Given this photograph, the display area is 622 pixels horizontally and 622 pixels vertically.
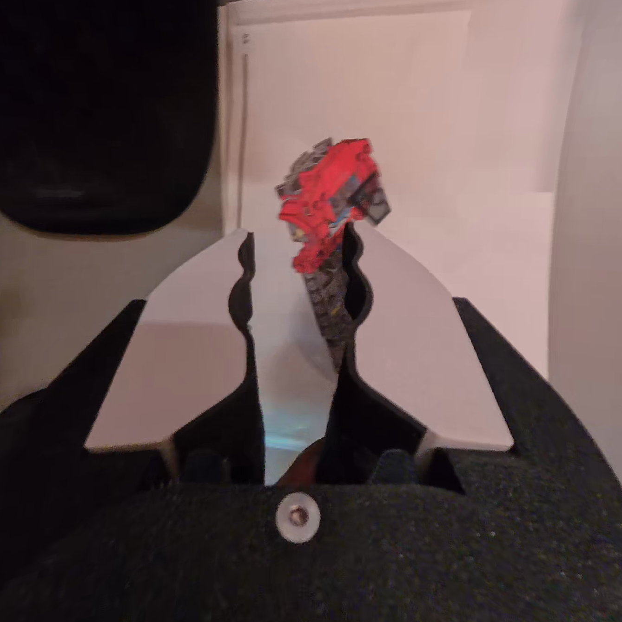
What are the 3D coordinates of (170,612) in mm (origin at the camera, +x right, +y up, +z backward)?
(-16, -33, -47)

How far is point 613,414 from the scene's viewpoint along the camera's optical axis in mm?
146

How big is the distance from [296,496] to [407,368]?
0.033 metres

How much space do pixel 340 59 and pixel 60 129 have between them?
0.127m

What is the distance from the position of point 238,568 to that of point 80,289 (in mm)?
180

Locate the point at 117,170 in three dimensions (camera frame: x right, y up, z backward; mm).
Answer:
(-85, 62, -155)

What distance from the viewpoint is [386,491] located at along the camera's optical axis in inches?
2.23

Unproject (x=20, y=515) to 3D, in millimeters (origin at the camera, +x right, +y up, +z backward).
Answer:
(-42, -28, -57)

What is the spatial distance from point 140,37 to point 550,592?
0.657 feet

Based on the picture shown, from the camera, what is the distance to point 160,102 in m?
0.147

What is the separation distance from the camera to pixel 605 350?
14.2cm

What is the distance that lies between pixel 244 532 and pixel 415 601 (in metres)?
0.021

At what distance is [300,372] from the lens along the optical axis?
16.9 centimetres

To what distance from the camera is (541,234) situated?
0.139 metres

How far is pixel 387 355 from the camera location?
8.0cm

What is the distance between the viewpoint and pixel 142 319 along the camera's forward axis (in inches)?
3.45

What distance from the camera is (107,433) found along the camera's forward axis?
6.7 centimetres
